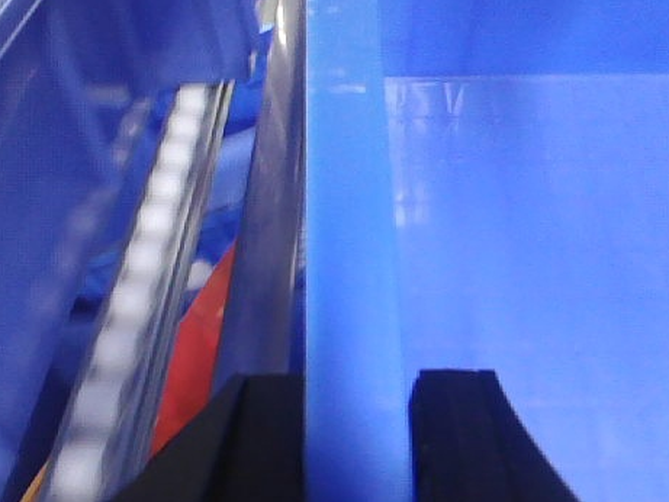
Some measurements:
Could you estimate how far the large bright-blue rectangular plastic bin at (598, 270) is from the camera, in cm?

28.3

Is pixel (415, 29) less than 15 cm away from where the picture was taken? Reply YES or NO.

NO

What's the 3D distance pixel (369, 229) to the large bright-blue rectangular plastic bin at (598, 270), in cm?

19.9

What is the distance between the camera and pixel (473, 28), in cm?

30.9

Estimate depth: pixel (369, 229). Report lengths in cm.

11.1

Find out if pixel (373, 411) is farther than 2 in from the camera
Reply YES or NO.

YES

